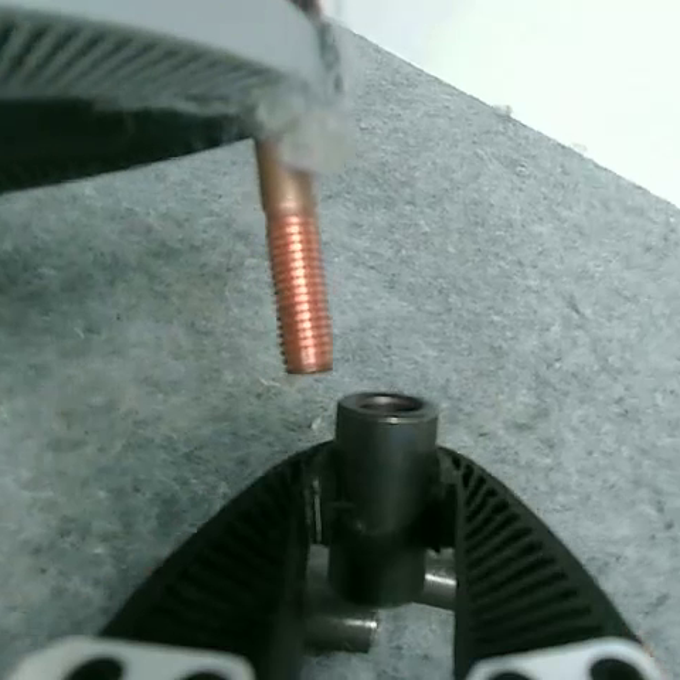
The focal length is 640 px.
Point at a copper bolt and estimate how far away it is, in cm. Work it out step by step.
Pixel: (289, 204)
Edges: (283, 164), (311, 373)
Size in pixels = sqrt((311 - 283)^2 + (373 - 164)^2) = 211 px
Real size: about 3.7 cm
Distance = focal length * real size / size in pixels = 640 * 3.7 / 211 = 11.2 cm
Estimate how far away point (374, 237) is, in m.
0.33
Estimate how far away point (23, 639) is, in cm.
16.6
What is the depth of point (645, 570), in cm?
22.8
